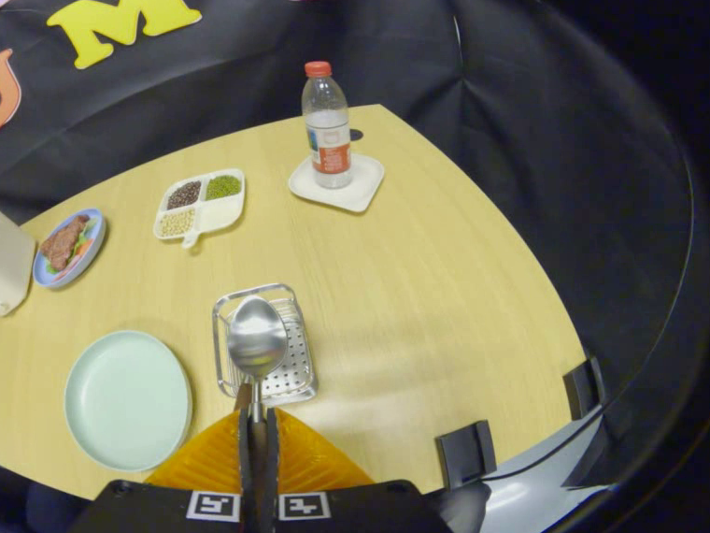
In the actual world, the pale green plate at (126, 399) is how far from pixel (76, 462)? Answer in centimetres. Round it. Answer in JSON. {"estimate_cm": 16}
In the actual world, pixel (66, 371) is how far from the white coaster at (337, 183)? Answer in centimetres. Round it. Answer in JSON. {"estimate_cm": 52}
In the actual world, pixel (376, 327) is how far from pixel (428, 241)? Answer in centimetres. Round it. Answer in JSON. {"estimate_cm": 15}
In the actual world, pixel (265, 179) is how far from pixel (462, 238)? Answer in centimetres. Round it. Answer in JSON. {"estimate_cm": 34}
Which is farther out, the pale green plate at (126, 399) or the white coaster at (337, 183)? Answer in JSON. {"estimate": "white coaster"}
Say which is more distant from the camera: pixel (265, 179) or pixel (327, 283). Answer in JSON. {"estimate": "pixel (265, 179)"}
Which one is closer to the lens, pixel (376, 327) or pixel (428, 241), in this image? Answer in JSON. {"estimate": "pixel (376, 327)"}
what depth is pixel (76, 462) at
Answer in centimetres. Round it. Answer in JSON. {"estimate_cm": 17}
